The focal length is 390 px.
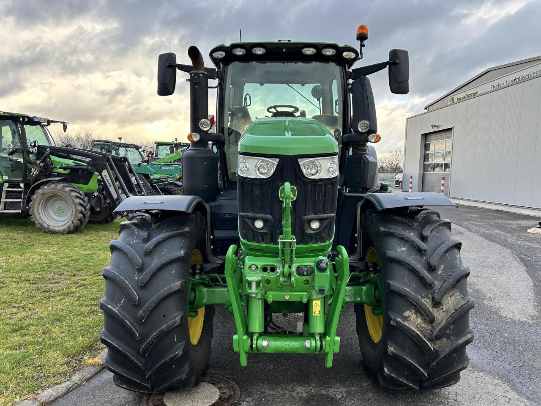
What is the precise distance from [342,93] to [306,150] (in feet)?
4.88

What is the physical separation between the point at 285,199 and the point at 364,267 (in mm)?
1163

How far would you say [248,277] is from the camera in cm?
232

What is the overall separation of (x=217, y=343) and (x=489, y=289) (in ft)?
13.2

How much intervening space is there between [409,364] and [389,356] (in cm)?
13

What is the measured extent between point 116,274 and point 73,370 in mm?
1244

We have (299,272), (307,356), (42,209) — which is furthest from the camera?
(42,209)

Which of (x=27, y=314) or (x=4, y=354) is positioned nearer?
(x=4, y=354)

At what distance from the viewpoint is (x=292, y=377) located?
9.80 feet

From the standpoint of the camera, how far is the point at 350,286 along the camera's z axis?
110 inches

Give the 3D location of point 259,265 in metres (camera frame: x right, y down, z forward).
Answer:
(-0.07, 0.38, 2.37)

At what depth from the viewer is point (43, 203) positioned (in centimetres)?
881

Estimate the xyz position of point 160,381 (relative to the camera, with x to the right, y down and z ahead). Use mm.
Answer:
(-674, 1091, 2414)

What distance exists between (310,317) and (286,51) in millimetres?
2340

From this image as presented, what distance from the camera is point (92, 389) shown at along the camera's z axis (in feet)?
9.42

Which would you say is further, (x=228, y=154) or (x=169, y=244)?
(x=228, y=154)

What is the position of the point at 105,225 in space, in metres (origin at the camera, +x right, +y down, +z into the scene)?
(-4.24, 0.58, 10.16)

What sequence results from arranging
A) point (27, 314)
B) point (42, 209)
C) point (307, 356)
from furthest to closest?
1. point (42, 209)
2. point (27, 314)
3. point (307, 356)

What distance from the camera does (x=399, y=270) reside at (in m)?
2.48

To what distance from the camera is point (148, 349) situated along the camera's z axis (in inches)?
91.4

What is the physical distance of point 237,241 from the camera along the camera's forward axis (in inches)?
138

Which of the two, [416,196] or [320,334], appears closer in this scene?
[320,334]

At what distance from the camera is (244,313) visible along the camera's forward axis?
8.21 ft
